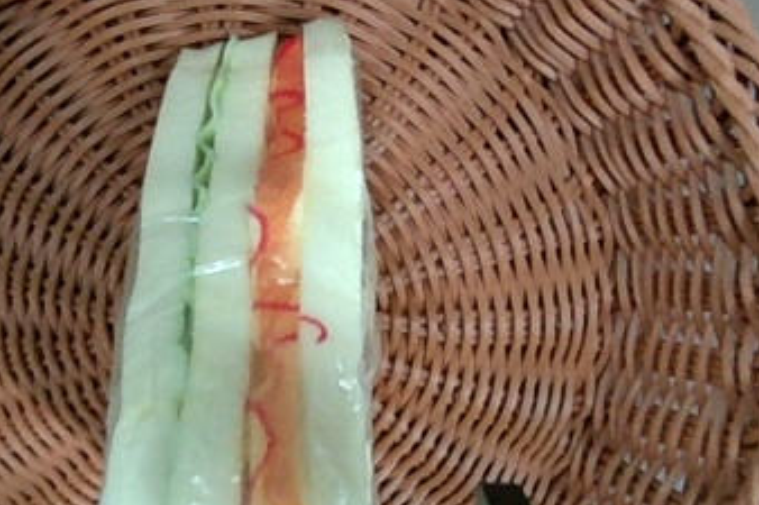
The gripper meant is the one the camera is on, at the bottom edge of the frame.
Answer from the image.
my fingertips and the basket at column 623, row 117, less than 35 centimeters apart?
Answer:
yes
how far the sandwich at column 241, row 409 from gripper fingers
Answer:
1.6 centimeters
